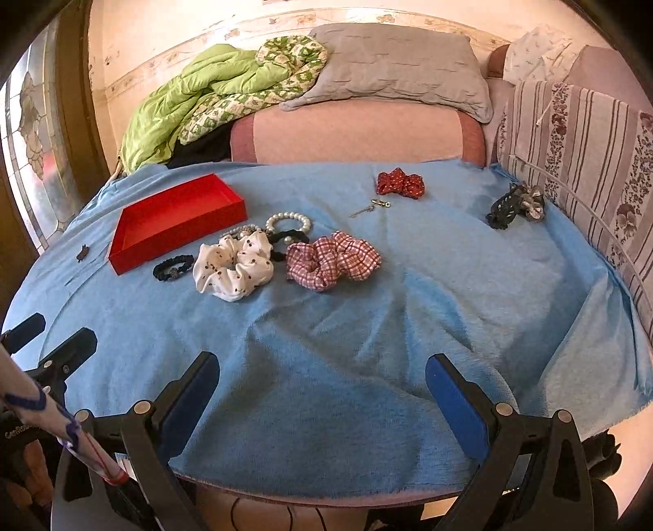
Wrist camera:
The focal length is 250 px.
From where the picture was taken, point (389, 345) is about 19.2 centimeters away.
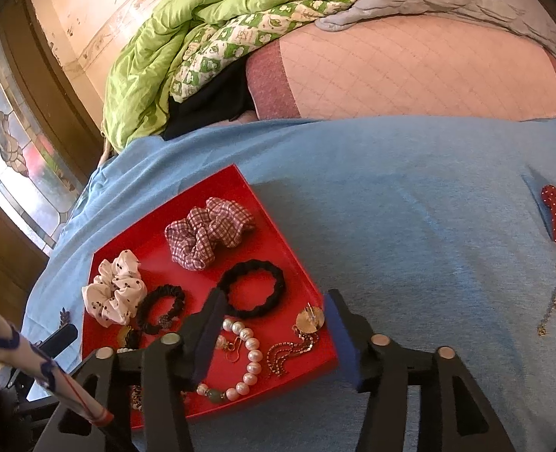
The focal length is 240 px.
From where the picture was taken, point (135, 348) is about 17.0 centimeters away.
